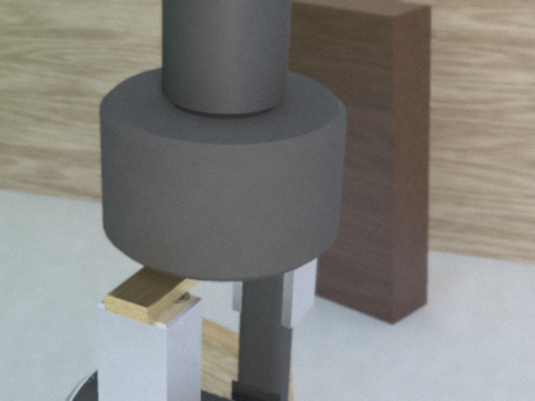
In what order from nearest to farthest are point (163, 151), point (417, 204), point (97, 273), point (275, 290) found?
point (163, 151)
point (275, 290)
point (417, 204)
point (97, 273)

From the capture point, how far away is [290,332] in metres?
0.430

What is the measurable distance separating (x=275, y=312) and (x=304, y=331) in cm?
212.4

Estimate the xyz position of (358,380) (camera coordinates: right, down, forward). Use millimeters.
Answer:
(195, 387, 2321)

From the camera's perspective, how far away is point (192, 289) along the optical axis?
2.754 m

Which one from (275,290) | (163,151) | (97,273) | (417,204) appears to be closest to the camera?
(163,151)

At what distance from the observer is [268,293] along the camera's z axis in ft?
1.382

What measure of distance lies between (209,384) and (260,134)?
1.819 meters

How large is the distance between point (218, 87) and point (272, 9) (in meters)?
0.029

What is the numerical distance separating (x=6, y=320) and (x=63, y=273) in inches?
10.51

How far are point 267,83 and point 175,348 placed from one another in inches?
3.46

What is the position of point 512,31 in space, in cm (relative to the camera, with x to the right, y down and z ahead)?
(58.8, -40.7, 259.4)

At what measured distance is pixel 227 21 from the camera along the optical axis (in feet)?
1.060

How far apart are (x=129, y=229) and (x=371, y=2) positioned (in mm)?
2113

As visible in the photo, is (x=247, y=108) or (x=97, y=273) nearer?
(x=247, y=108)

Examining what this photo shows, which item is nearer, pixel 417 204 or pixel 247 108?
pixel 247 108

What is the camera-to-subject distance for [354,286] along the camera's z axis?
257.8 cm

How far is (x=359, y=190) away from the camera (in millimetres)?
2471

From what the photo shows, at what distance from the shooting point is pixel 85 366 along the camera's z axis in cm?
242.7

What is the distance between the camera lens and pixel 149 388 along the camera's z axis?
1.121 ft

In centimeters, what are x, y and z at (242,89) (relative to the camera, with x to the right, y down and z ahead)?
(-0.8, -3.4, 33.3)

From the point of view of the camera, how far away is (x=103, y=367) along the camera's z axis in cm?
34.8
